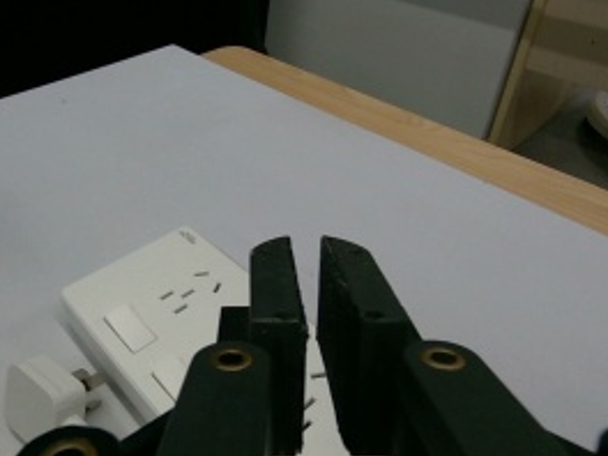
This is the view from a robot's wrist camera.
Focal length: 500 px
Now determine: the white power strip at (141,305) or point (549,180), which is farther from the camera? Point (549,180) lies farther out.
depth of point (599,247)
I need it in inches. 13.7 in from the camera.
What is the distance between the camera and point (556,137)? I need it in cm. Estimated at 170.0 cm.
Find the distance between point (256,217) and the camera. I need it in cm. Approximately 35.2 cm.
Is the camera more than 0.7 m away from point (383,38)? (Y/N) Y.
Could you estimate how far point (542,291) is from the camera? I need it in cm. The camera is 31.2 cm from point (542,291).
